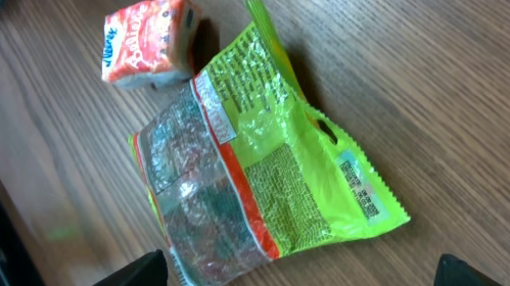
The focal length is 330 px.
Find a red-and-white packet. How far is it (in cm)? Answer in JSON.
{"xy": [150, 30], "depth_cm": 21.2}
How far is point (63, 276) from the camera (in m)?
0.317
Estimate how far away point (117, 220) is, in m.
0.284
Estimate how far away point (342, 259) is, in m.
0.202
